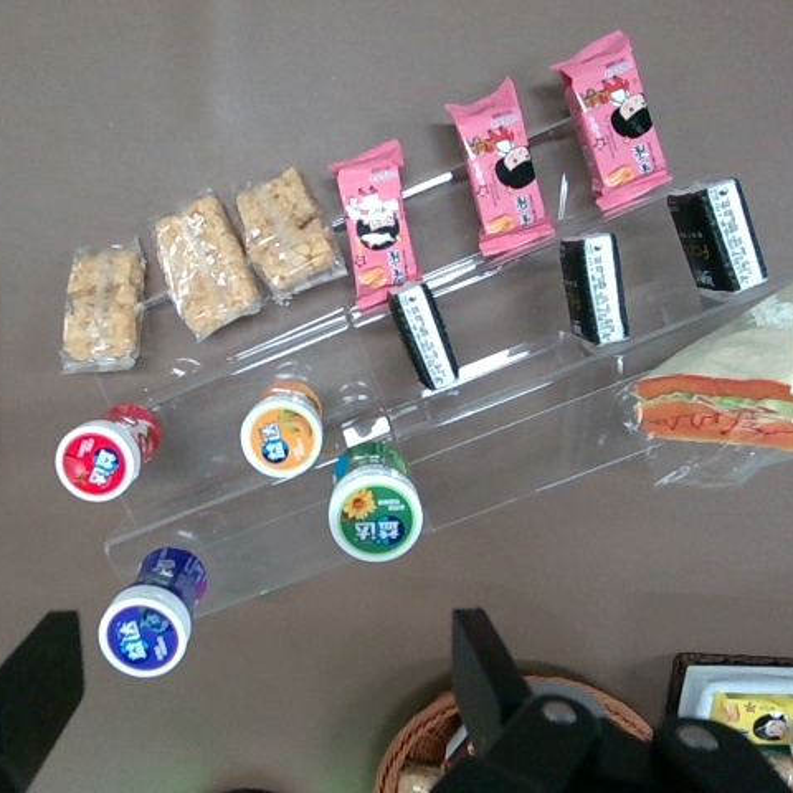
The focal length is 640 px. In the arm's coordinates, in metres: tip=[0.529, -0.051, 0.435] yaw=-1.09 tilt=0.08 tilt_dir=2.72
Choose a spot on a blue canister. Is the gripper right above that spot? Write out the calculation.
Blue canister: pixel (146, 626)
Spot straight below the gripper: (333, 372)
Error right in the picture ≈ -0.109 m
Error up in the picture ≈ -0.126 m
Picture right, in the arm's axes = (cos(yaw), sin(yaw)) = (cos(-1.09), sin(-1.09)) = (0.462, -0.887)
Picture up, in the arm's axes = (-sin(yaw), cos(yaw)) = (0.887, 0.462)
Move = error right × picture right + error up × picture up = -0.109 × (0.462, -0.887) + (-0.126) × (0.887, 0.462) = (-0.162, 0.038) m
New position = tip + move = (0.529, -0.051) + (-0.162, 0.038) = (0.367, -0.013) m
Length of the move = √((-0.162)² + 0.038²) = 0.166 m
Lined up (within 0.02 m)? 0.166 ≥ 0.02, so no
